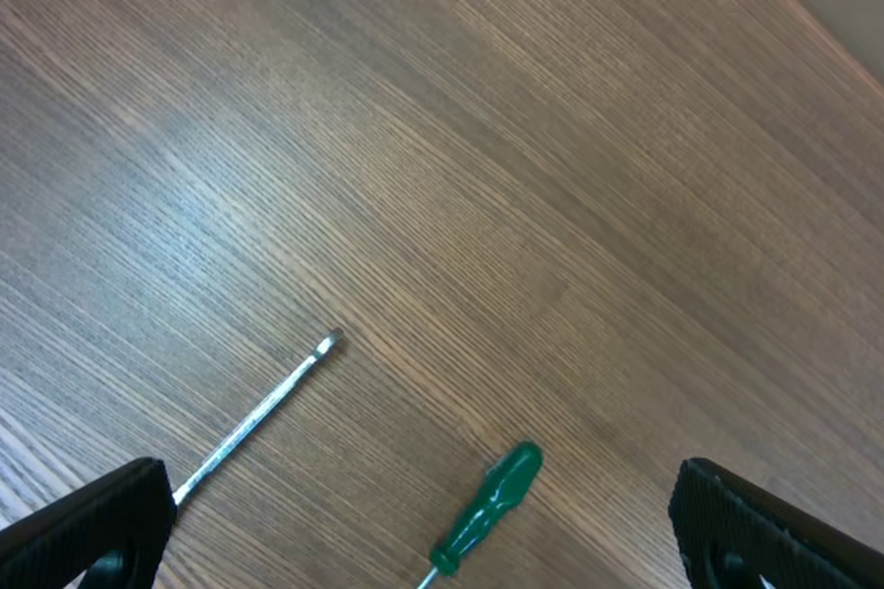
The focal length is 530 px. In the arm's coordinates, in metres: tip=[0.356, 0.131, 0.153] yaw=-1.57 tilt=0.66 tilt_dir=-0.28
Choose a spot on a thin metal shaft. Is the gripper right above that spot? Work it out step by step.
Thin metal shaft: pixel (324, 346)
Spot straight below the gripper: (349, 424)
Error right in the picture ≈ -0.013 m
Error up in the picture ≈ 0.037 m
Picture right, in the arm's axes = (cos(yaw), sin(yaw)) = (cos(-1.57), sin(-1.57)) = (0.001, -1.000)
Picture up, in the arm's axes = (-sin(yaw), cos(yaw)) = (1.000, 0.001)
Move = error right × picture right + error up × picture up = -0.013 × (0.001, -1.000) + 0.037 × (1.000, 0.001) = (0.037, 0.013) m
Target = tip + move = (0.356, 0.131) + (0.037, 0.013) = (0.393, 0.144) m
Length of the move = √(0.037² + 0.013²) = 0.039 m
Lined up (within 0.02 m)? 0.039 ≥ 0.02, so no
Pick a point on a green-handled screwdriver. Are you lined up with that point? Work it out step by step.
Green-handled screwdriver: pixel (511, 475)
Spot straight below the gripper: (349, 424)
Error right in the picture ≈ 0.077 m
Error up in the picture ≈ -0.023 m
Picture right, in the arm's axes = (cos(yaw), sin(yaw)) = (cos(-1.57), sin(-1.57)) = (0.001, -1.000)
Picture up, in the arm's axes = (-sin(yaw), cos(yaw)) = (1.000, 0.001)
Move = error right × picture right + error up × picture up = 0.077 × (0.001, -1.000) + (-0.023) × (1.000, 0.001) = (-0.023, -0.077) m
Target = tip + move = (0.356, 0.131) + (-0.023, -0.077) = (0.333, 0.054) m
Length of the move = √((-0.023)² + (-0.077)²) = 0.080 m
Lined up (within 0.02 m)? 0.080 ≥ 0.02, so no
